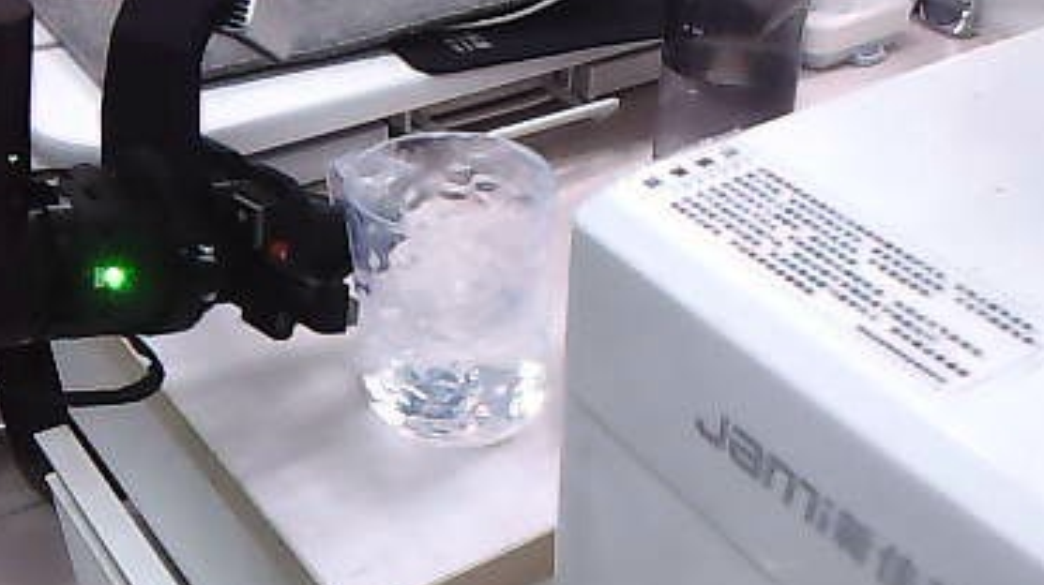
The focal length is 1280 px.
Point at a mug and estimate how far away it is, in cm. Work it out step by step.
Position in the image: (451, 285)
Edge pixels: (438, 134), (483, 445)
Size in the image = √((483 − 438)² + (445 − 134)²) = 314 px
True size ≈ 11.9 cm
Depth = focal length × true size / size in the image = 1280 × 11.9 / 314 = 48.5 cm
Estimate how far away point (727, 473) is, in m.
0.224
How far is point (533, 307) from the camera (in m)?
0.476
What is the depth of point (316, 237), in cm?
45.4
